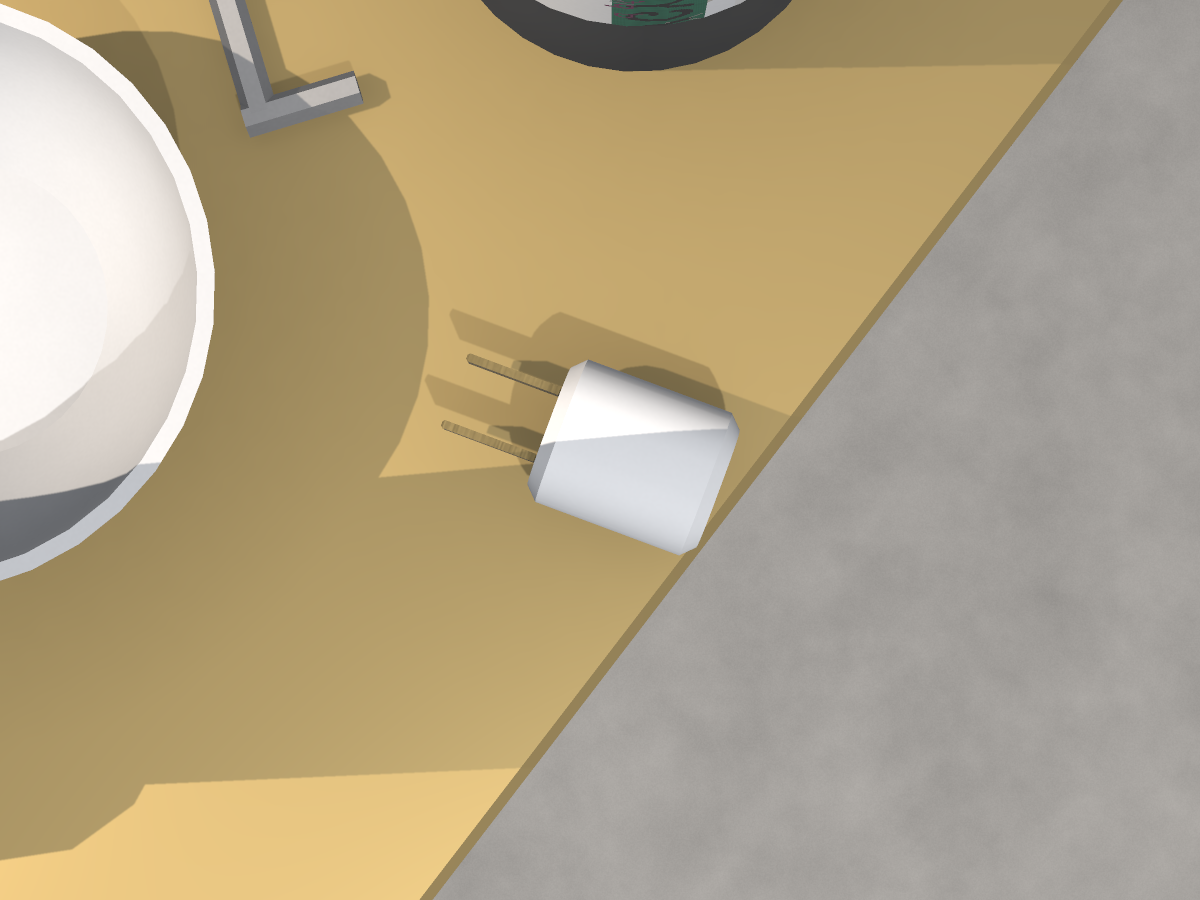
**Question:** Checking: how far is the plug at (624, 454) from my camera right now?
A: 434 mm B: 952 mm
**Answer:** A

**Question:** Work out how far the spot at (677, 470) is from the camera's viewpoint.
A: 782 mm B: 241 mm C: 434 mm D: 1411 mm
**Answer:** C

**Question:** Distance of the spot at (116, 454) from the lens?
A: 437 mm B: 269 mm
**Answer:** A

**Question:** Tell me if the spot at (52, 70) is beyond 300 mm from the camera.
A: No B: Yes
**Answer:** B

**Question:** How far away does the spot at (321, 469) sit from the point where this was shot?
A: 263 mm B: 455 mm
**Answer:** B

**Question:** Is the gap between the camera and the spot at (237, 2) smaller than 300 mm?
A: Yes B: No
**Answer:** B

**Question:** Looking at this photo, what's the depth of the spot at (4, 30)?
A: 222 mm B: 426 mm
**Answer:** B

